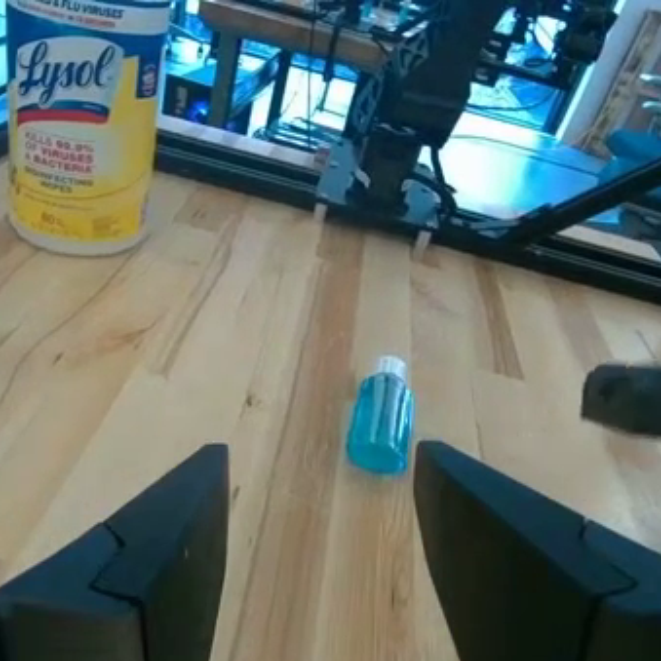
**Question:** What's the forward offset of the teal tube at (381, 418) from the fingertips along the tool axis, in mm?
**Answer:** 237 millimetres

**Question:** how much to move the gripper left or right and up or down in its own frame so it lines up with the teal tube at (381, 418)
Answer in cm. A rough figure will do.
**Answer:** Right 5 centimetres and down 10 centimetres

